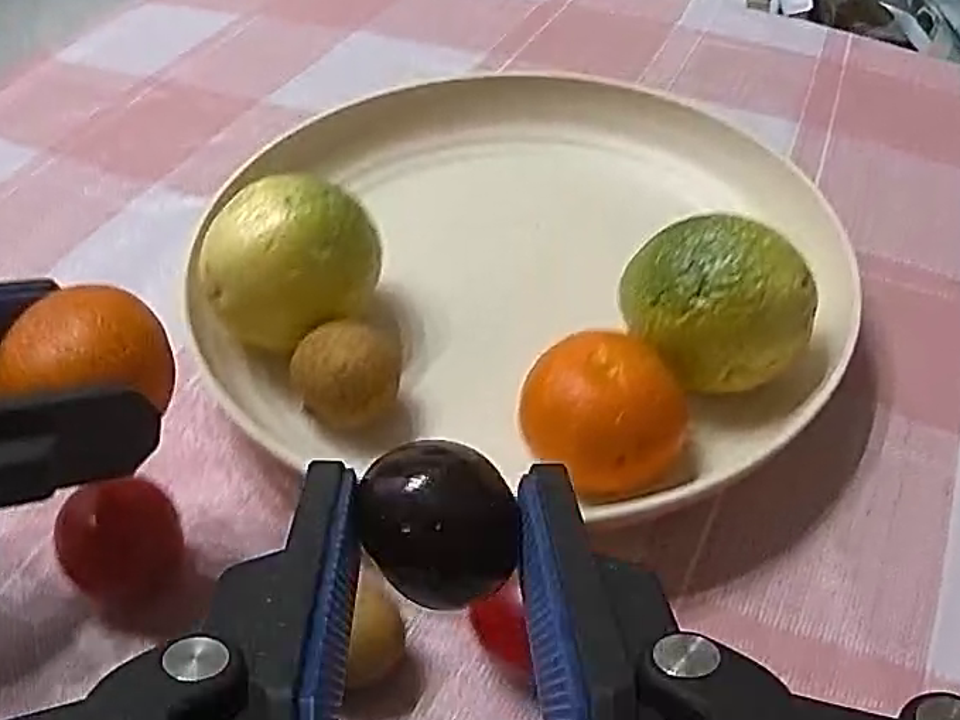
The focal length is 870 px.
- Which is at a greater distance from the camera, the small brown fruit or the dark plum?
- the small brown fruit
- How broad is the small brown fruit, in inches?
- 1.2in
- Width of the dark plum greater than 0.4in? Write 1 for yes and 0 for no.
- 1
